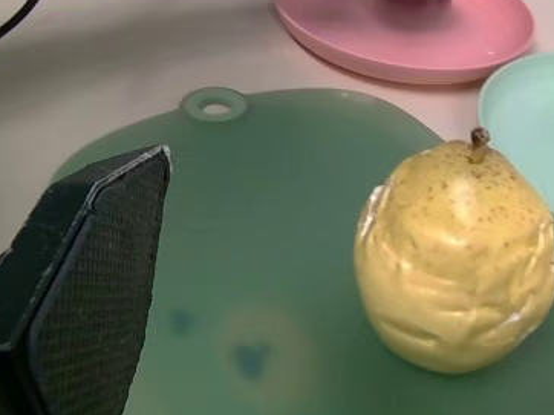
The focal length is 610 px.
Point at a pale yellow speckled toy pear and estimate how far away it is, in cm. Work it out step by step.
Pixel: (456, 248)
Opposite edges: (388, 179), (521, 342)
Span in pixels = √((521 − 388)² + (342 − 179)²) = 210 px
True span ≈ 6.8 cm
Depth = focal length × true span ÷ span in pixels = 610 × 6.8 ÷ 210 = 19.8 cm
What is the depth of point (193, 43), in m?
0.401
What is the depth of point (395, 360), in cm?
22.6
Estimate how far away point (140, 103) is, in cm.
34.3
